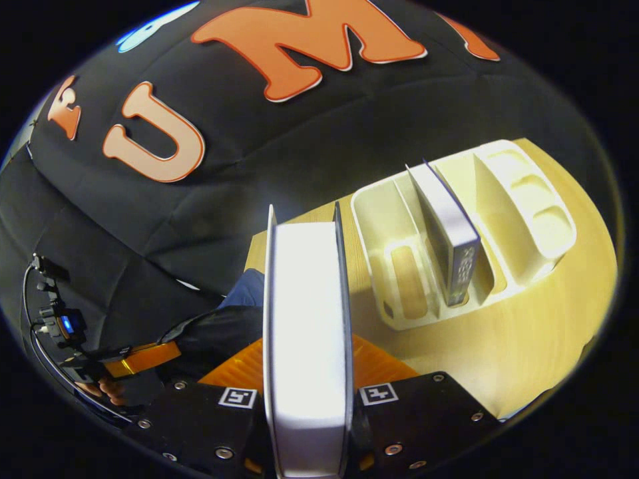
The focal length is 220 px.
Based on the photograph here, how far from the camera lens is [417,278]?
0.406 m

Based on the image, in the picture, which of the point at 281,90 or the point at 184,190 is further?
the point at 184,190

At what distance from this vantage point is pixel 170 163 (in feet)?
1.309

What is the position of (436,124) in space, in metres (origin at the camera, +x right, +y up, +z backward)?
(0.283, 0.307, -0.373)

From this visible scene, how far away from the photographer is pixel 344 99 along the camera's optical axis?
1.090 feet

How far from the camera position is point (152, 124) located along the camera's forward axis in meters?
0.291

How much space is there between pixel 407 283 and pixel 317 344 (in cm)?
37.7

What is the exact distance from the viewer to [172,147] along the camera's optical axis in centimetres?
36.5

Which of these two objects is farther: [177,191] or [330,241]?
[177,191]

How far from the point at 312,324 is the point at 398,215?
360mm

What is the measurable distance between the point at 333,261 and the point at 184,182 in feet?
1.784

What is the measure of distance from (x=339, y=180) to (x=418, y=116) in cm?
28.8

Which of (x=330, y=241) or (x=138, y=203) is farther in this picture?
(x=138, y=203)

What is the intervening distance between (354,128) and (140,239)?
0.761 metres

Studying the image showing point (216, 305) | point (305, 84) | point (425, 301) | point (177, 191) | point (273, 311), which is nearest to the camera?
point (273, 311)

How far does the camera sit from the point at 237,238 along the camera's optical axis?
0.675 meters

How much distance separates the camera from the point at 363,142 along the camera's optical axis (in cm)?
43.5

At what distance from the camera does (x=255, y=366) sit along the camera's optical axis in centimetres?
8.8

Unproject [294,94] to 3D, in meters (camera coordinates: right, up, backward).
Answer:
(-0.039, 0.318, -0.314)

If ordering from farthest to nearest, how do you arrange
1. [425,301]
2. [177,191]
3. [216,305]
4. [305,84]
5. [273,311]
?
[216,305], [177,191], [425,301], [305,84], [273,311]

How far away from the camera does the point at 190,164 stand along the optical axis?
422 millimetres

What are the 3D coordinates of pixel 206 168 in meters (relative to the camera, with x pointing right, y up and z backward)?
(-0.278, 0.205, -0.449)

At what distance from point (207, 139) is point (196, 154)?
55 mm
